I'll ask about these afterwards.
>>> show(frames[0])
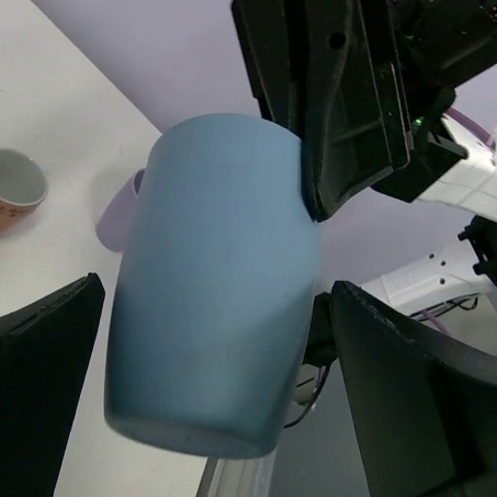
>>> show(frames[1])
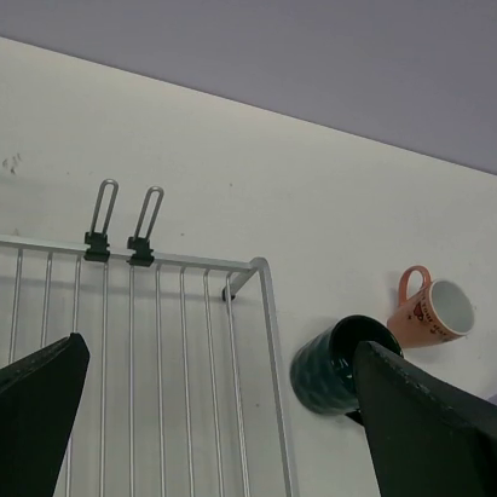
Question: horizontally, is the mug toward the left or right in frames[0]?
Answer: left

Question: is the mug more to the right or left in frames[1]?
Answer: right

